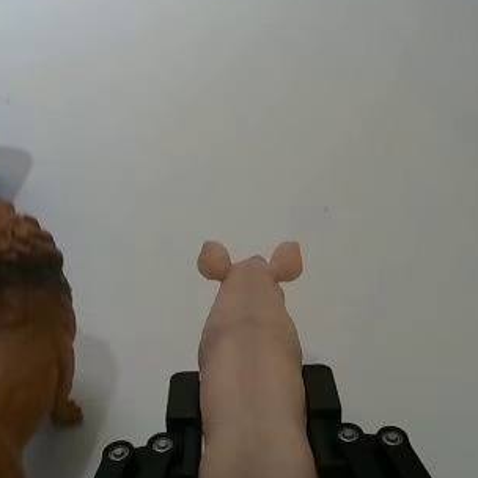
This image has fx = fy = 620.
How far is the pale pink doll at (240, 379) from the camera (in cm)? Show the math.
True size ~ 2.5 cm
Endpoints: (200, 382), (301, 375)
Size in pixels = sqrt((301 - 200)**2 + (382 - 375)**2) = 101 px
Distance = focal length * true size / size in pixels = 620 * 2.5 / 101 = 15.3 cm
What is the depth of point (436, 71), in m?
0.352
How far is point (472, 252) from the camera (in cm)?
25.8
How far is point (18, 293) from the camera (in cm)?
17.1
